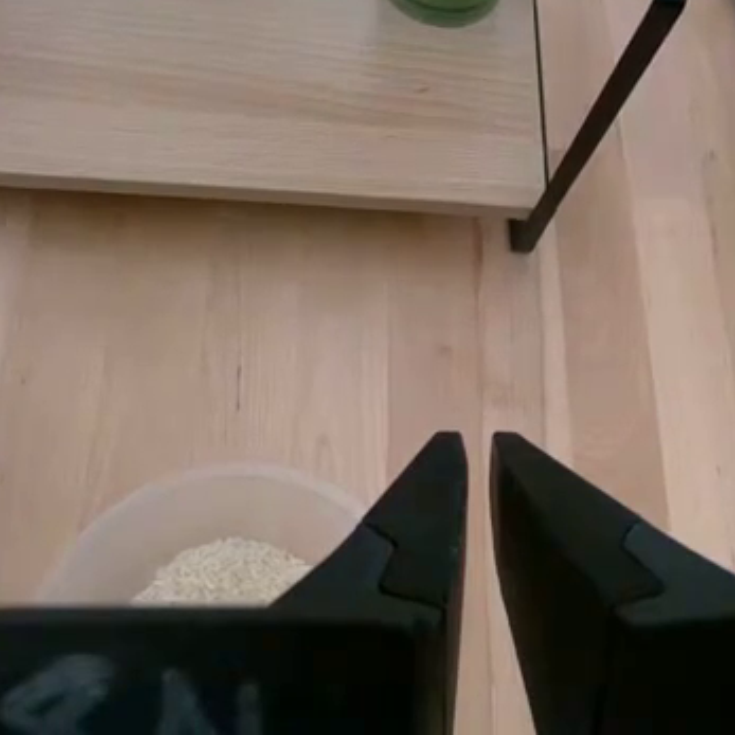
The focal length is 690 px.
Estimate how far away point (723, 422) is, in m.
0.365
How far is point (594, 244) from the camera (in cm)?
39.0
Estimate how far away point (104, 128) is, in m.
0.328
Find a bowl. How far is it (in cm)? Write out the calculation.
Location: (257, 503)
Edges: (65, 556), (351, 497)
Span in pixels = √((351 − 65)² + (556 − 497)²) = 292 px
Real span ≈ 11.4 cm
Depth = focal length × real span ÷ span in pixels = 690 × 11.4 ÷ 292 = 26.9 cm
